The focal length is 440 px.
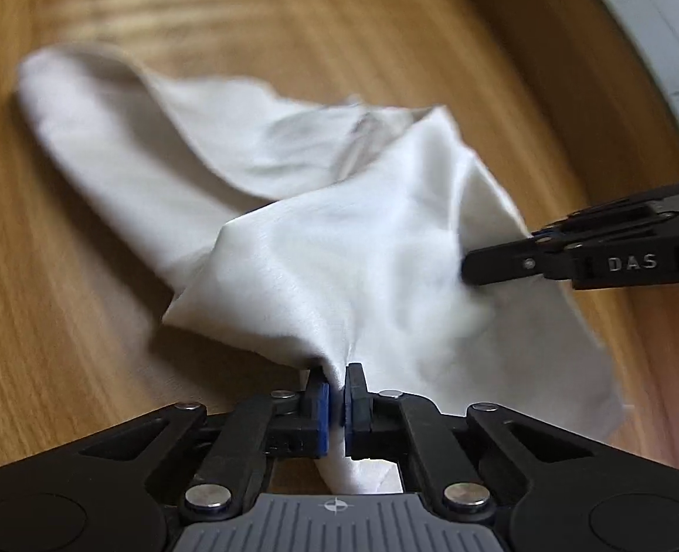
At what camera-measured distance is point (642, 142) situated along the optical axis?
0.33 metres

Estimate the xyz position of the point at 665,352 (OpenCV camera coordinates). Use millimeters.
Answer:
(342, 81, 363)

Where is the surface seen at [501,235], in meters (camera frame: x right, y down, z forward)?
(0.075, -0.018, 0.193)

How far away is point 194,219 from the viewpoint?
15.2 centimetres

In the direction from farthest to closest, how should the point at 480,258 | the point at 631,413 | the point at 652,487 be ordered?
the point at 631,413 > the point at 480,258 > the point at 652,487

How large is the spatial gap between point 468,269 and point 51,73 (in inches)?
7.80

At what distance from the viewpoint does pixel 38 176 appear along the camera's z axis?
0.471 ft

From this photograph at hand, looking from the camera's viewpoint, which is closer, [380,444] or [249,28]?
[380,444]

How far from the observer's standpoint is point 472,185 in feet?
0.63

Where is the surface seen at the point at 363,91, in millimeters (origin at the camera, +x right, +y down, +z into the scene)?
(15, -112, 251)

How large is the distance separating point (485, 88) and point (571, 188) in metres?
0.13

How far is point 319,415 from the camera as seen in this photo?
3.93 inches

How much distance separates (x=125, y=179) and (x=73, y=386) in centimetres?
7.9

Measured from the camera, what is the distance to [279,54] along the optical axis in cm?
22.4

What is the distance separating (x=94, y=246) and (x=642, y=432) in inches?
18.31

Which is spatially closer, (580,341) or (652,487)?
(652,487)

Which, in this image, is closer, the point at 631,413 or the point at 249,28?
the point at 249,28

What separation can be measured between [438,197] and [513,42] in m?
0.33

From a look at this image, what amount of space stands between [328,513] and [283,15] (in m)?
0.27

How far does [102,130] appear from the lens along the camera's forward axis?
14.9 cm

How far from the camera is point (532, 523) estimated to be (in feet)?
0.17

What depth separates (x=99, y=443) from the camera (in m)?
0.07

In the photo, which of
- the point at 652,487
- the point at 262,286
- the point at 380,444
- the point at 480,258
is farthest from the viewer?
the point at 480,258
